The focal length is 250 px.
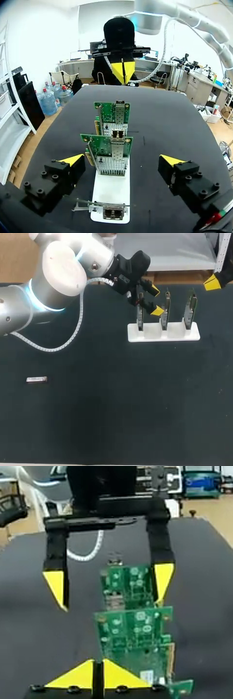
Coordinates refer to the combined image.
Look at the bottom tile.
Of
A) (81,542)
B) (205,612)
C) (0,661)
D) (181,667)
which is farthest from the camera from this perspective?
(81,542)

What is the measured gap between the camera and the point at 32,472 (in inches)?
14.40

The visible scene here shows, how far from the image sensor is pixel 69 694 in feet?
0.26

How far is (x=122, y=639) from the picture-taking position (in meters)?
0.22

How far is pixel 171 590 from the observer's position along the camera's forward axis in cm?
47.8

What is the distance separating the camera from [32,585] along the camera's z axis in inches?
21.75

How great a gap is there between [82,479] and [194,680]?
27.3 centimetres

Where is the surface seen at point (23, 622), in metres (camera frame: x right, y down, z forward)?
(-0.172, 0.075, 0.441)

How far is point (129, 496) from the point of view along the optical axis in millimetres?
253

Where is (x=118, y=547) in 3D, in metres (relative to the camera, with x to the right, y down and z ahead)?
(0.005, -0.094, 0.670)

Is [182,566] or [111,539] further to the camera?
[111,539]

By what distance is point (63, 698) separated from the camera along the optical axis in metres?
0.08

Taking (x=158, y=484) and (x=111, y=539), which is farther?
(x=158, y=484)

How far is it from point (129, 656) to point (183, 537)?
0.53 m

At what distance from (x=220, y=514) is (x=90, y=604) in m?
2.94

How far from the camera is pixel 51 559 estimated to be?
24.9 centimetres

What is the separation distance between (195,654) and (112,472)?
0.865 ft
